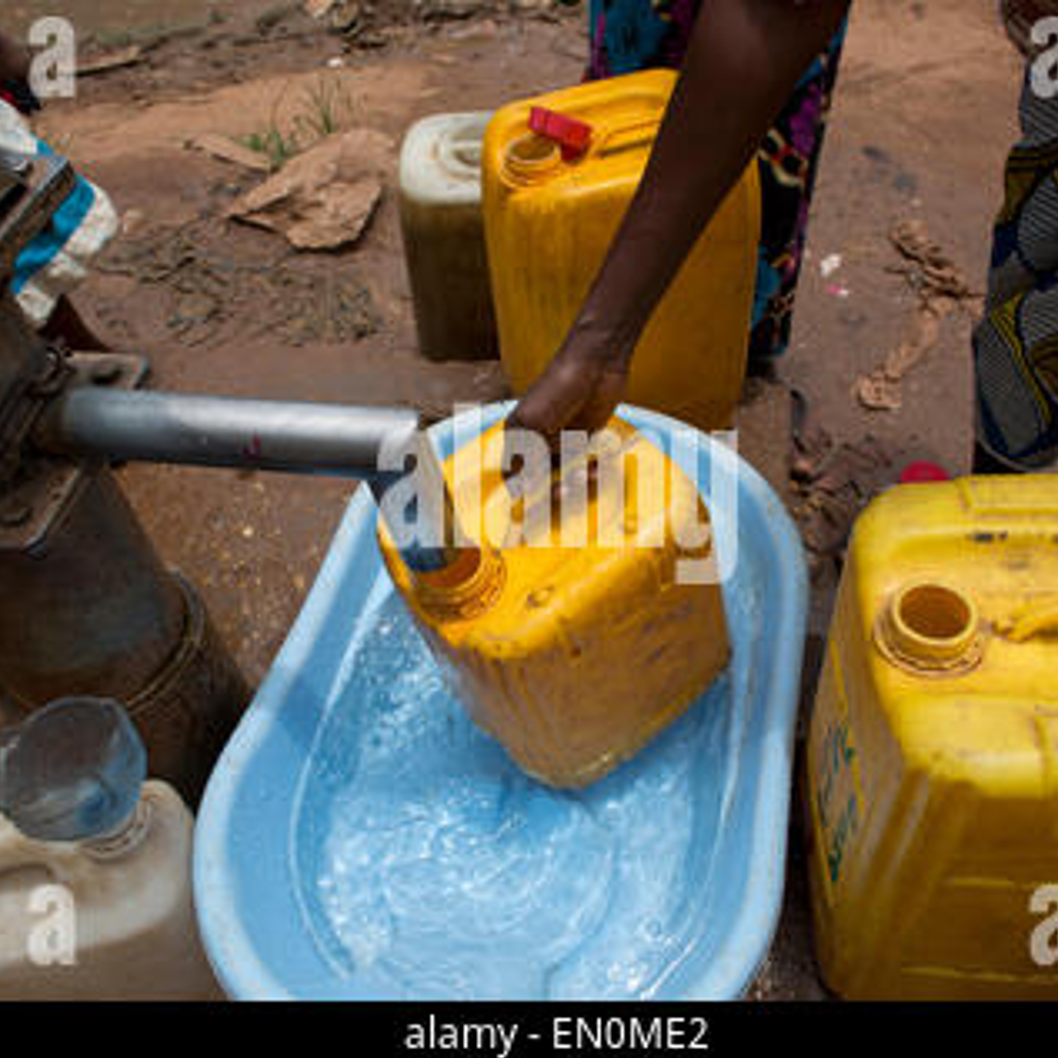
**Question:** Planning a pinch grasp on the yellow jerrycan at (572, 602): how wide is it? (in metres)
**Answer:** 0.247

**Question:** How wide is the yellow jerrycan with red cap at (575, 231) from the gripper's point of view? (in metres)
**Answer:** 0.301

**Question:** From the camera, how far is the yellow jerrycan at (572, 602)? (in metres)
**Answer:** 0.831

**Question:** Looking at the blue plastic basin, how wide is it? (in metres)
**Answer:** 0.523

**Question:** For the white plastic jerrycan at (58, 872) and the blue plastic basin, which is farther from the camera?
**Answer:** blue plastic basin

